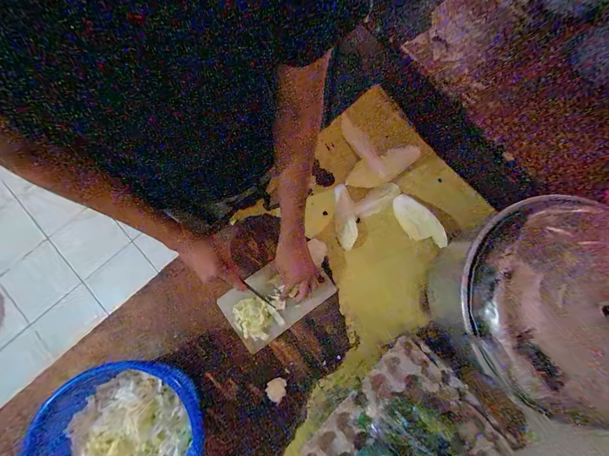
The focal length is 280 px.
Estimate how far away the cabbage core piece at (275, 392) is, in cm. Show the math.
Edge pixels: (277, 377), (277, 404)
Physical size ≈ 5.9 cm
Apparent size = 404 − 377 = 27 px
Depth = focal length × physical size ÷ apparent size = 280 × 5.9 ÷ 27 = 61.2 cm
